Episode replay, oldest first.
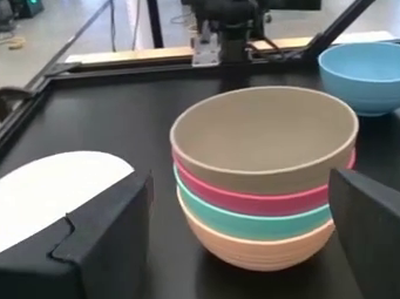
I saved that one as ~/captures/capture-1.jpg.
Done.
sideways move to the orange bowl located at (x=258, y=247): Right by 1.0in.
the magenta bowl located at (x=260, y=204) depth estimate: 10.0in.
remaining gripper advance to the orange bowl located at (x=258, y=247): 5.1in.
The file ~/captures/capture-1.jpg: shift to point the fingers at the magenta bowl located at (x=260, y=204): Right by 0.9in and down by 3.3in.
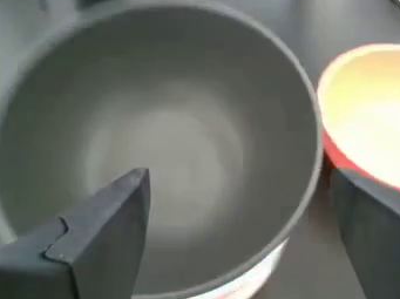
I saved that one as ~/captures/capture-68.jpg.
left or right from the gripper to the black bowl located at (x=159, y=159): Left.
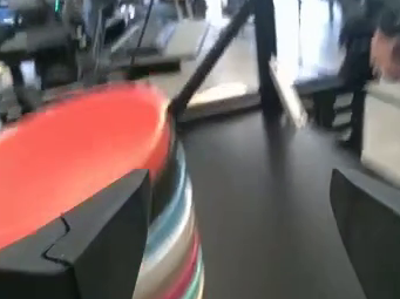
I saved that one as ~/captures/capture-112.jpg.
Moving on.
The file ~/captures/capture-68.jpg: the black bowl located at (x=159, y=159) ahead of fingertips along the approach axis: 3.8in.
